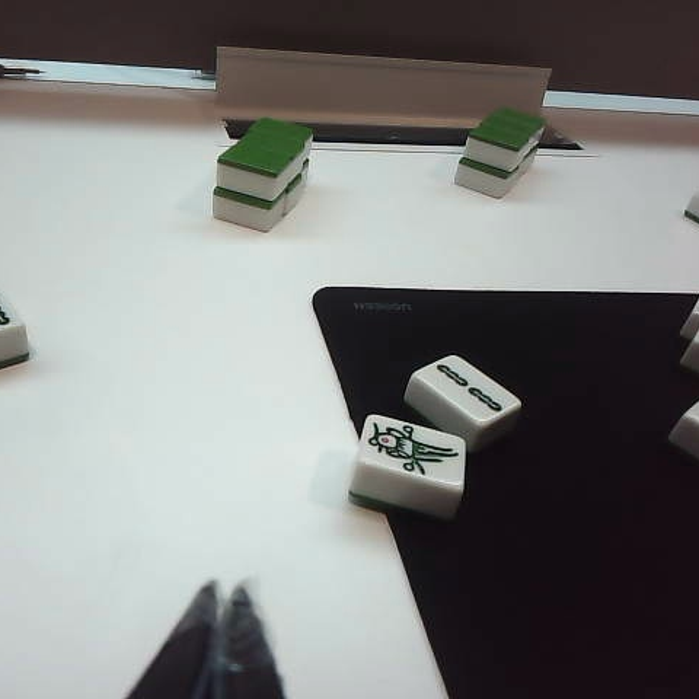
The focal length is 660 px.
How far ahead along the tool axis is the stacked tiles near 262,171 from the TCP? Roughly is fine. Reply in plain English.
Looks like 386mm.
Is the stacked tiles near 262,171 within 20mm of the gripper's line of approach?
no
